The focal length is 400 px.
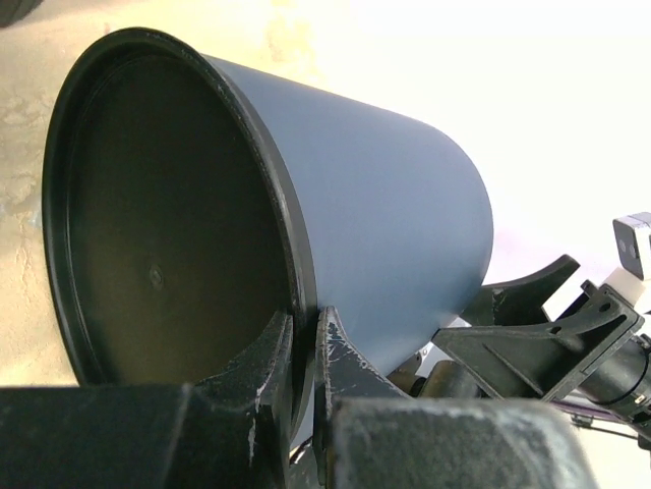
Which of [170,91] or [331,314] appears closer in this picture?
[331,314]

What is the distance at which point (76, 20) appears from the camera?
30.4 centimetres

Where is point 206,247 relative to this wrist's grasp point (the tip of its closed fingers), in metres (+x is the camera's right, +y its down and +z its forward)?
(-0.046, -0.025, 0.024)

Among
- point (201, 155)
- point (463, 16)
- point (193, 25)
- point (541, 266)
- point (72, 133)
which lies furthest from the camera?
point (541, 266)

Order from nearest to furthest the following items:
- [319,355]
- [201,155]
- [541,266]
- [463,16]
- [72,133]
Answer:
[319,355], [201,155], [72,133], [463,16], [541,266]

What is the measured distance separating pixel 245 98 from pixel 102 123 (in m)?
0.114

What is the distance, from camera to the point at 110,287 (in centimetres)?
23.1

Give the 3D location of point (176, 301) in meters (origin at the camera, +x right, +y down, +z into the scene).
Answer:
(-0.076, 0.026, 0.194)

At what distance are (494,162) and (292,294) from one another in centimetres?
54.5

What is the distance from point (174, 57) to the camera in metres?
0.157

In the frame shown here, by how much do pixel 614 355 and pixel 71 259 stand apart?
1.240ft

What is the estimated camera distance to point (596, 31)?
1.457 ft

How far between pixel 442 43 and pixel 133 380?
0.553 meters

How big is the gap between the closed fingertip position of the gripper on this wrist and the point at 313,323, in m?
0.016

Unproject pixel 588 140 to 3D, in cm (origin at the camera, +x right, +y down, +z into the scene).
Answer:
(33.1, -13.8, 50.2)

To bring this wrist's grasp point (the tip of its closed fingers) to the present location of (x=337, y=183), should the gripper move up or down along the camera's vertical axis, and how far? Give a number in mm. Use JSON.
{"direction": "up", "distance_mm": 50}

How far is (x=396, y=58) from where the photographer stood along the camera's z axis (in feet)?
1.951

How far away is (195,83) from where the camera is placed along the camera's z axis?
15.8 cm

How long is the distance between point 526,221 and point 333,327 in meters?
0.580

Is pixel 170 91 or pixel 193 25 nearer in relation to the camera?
pixel 170 91

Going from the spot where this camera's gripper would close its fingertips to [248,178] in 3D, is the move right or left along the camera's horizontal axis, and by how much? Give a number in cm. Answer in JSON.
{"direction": "left", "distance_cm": 2.3}

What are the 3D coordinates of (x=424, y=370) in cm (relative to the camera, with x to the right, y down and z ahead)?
(13.8, 17.9, 57.8)

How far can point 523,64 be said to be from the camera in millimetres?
503

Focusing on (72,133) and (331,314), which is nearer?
(331,314)

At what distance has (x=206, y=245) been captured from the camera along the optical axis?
0.172m

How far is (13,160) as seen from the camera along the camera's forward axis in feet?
0.897

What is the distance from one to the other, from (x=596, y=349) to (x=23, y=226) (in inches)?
15.43
